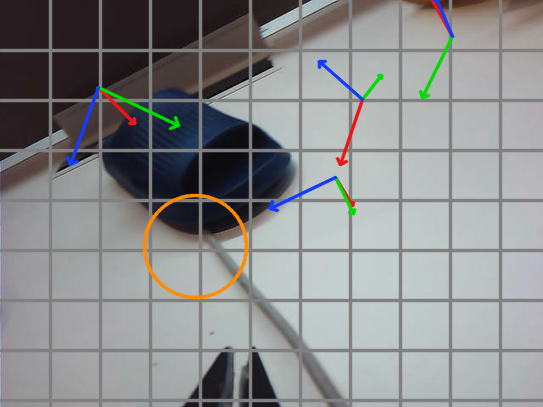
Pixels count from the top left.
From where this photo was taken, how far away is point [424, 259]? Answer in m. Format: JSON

{"value_m": 0.219}

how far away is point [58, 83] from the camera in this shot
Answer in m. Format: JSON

{"value_m": 0.634}

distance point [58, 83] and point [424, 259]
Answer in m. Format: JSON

{"value_m": 0.645}

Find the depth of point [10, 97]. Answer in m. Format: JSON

{"value_m": 0.640}

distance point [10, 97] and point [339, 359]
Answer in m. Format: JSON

{"value_m": 0.695}

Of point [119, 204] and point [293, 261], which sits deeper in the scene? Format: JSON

{"value": "point [119, 204]"}

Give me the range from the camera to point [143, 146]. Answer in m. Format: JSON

{"value_m": 0.340}

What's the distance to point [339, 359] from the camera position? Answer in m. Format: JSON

{"value_m": 0.198}

